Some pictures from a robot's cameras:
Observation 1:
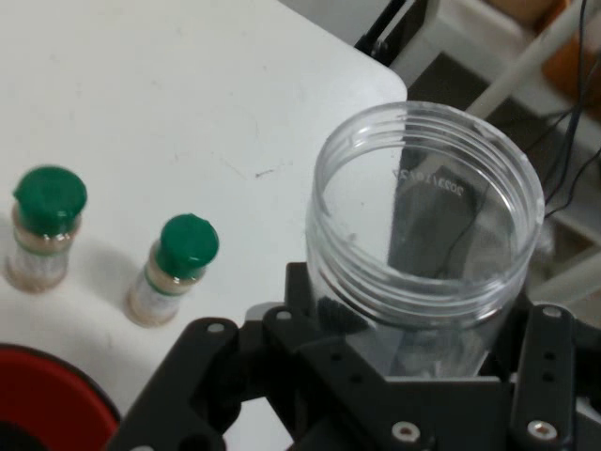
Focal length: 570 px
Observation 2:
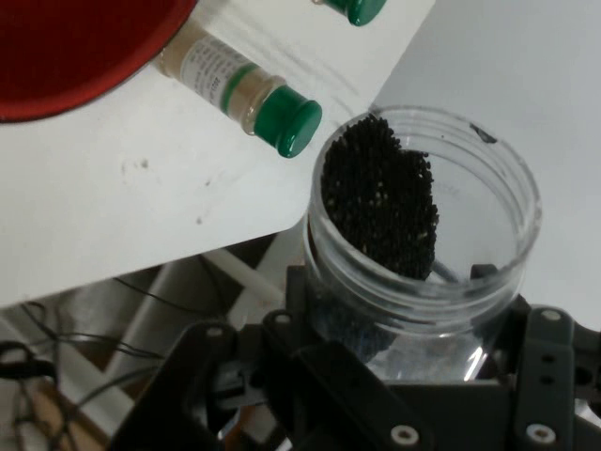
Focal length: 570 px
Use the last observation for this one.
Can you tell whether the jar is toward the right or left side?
Right.
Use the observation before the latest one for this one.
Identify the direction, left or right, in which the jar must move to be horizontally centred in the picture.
Right.
